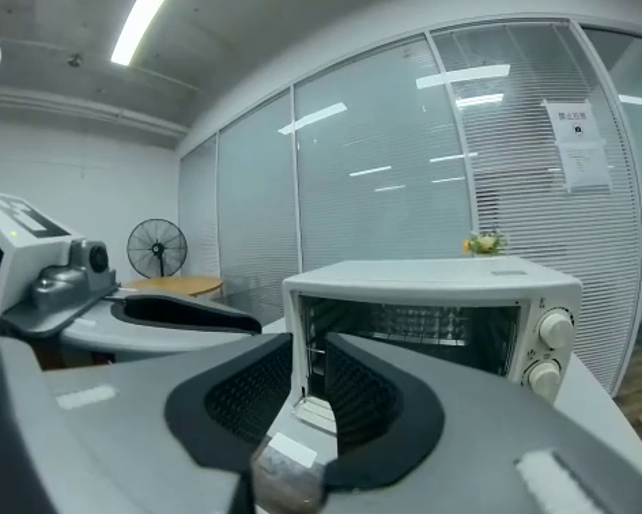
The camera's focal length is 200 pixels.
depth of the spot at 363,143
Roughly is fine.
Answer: It's about 113cm away.
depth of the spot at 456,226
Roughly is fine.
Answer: It's about 94cm away.
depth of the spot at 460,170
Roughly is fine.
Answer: It's about 88cm away.
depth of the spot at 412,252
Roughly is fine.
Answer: It's about 108cm away.
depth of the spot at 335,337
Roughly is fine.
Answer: It's about 11cm away.
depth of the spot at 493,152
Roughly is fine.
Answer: It's about 78cm away.
